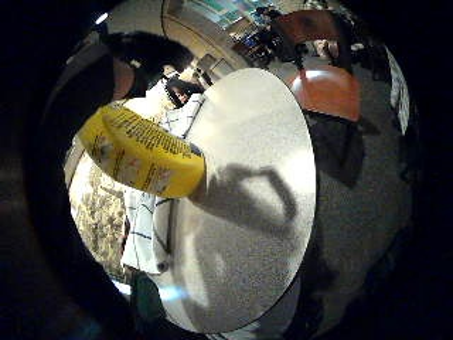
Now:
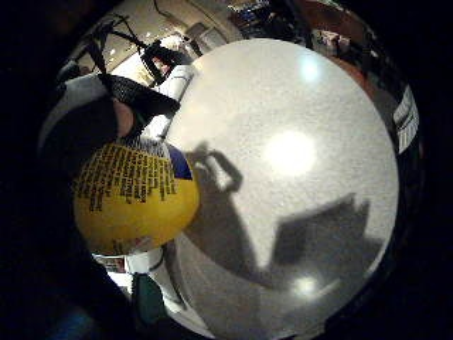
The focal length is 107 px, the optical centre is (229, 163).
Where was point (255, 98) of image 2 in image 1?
[225, 103]
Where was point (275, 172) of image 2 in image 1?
[226, 122]
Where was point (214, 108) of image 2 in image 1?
[210, 113]
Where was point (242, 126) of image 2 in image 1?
[219, 114]
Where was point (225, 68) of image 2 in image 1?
[219, 94]
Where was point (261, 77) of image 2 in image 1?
[230, 94]
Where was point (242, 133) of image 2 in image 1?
[218, 117]
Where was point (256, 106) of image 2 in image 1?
[225, 106]
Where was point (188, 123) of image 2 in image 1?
[199, 125]
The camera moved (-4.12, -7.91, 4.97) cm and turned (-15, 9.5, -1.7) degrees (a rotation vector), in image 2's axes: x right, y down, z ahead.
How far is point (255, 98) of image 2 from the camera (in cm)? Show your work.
Match in image 1: (225, 103)
Lens distortion: too large to triangulate
Estimated depth: about 6.4 cm
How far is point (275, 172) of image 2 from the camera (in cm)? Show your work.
Match in image 1: (226, 122)
Lens distortion: small
With the camera's turn undone = (226, 122) rotated by (15, -9.5, 1.7) degrees = (208, 84)
Shift in y = 84 - 172 = -88 px
Pixels from centre = 84 - 163 = -79 px
Depth = (focal length * move down - pixels from centre * move ahead) / shift = (107 * (-7.91) - (-79) * 4.97) / (-88) = (-846.37 - (-392.63)) / (-88) = -453.74 / (-88) = 5.2 cm
